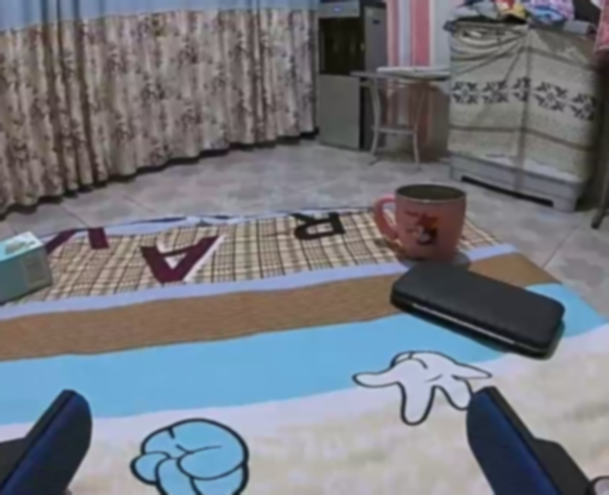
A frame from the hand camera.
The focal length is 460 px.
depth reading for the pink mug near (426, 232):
0.462m
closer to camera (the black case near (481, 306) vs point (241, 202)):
The black case near (481, 306)
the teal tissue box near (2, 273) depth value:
0.400m
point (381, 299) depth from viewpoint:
0.417m
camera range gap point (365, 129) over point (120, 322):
2.578m
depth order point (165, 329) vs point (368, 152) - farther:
Point (368, 152)
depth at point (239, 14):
2.631m
